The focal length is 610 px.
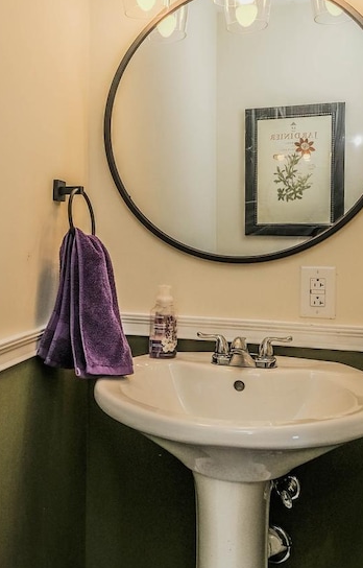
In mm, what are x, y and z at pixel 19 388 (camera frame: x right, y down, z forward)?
(-341, 220, 1256)

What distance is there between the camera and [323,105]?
4.82 ft

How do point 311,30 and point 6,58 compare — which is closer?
point 6,58

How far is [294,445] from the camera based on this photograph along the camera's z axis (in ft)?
3.02

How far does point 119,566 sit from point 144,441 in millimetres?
359

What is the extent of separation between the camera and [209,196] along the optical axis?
154cm

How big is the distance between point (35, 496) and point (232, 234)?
2.53 feet

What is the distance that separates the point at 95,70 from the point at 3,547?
3.89ft

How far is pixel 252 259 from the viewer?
150 centimetres

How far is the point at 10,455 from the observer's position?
1.21 m

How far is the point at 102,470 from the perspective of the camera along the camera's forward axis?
1.60 m

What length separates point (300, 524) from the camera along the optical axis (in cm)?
144

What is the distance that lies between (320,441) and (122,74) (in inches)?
42.8

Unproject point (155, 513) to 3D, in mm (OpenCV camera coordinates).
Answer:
(-66, 599, 1545)

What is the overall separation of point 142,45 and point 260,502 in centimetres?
113

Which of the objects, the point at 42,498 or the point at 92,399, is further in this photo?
the point at 92,399

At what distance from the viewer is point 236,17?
152cm

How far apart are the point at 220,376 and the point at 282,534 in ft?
1.25

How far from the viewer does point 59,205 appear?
1.48 metres

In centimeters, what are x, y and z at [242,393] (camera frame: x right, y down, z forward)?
(13, 24, 133)

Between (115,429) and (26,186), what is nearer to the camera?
(26,186)
